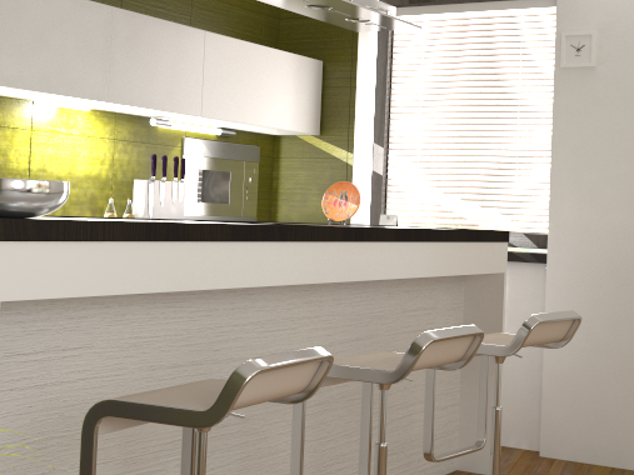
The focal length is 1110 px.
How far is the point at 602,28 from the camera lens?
17.7 feet

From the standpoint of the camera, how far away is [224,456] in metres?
3.76

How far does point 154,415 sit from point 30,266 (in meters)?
0.53

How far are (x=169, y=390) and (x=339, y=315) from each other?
167 cm

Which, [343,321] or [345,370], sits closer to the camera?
[345,370]

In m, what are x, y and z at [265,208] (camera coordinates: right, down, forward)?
(-0.30, -0.17, 6.59)

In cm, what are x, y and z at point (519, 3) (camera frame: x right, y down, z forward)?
(110, -128, 594)

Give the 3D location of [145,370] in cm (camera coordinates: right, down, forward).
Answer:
(-51, 40, 342)

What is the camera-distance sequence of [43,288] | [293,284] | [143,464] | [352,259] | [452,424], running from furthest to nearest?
[452,424], [352,259], [293,284], [143,464], [43,288]

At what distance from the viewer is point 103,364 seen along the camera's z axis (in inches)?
129

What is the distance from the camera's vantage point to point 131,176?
565 cm

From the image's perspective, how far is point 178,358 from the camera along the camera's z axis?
11.6 feet

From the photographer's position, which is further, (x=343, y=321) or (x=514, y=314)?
(x=514, y=314)

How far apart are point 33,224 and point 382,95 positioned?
3880 mm

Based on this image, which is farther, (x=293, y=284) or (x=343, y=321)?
(x=343, y=321)

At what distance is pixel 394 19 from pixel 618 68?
4.71 ft

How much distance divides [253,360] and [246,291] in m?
1.38

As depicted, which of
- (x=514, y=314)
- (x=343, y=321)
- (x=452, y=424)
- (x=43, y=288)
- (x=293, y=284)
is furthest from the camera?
(x=514, y=314)

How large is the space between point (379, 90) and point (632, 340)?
2.10m

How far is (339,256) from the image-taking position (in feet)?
12.8

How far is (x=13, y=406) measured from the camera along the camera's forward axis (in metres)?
3.00

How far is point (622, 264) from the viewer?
5.32 meters

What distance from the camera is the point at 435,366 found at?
3495 mm
